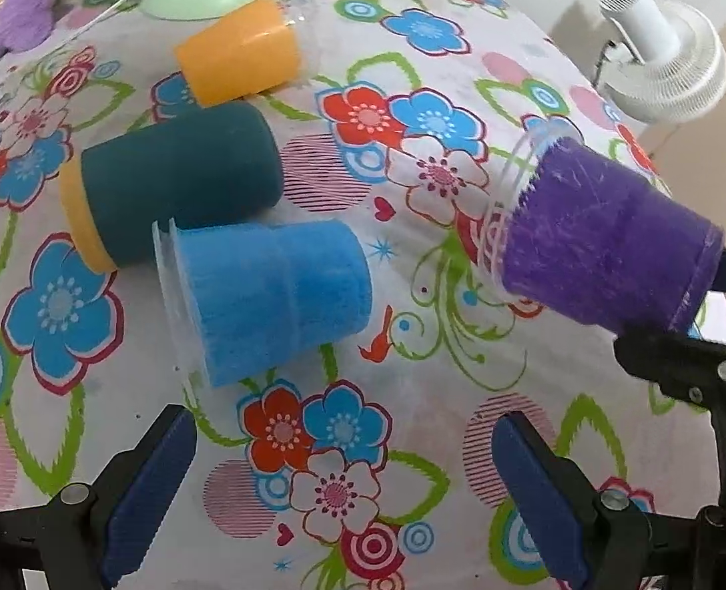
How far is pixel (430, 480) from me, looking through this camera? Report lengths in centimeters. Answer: 18.2 centimeters
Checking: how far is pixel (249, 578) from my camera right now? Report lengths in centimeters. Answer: 15.0 centimeters
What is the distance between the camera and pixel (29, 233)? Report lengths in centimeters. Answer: 19.6 centimeters
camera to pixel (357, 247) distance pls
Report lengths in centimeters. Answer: 16.7 centimeters
